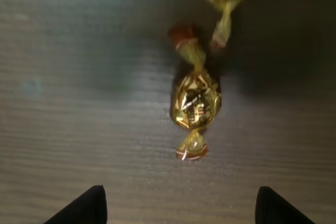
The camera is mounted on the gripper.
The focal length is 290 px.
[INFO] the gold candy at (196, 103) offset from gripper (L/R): Right: 0.4 cm
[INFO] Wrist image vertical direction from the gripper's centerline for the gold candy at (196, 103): Up
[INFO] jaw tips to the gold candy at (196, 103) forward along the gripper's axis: 2.7 cm
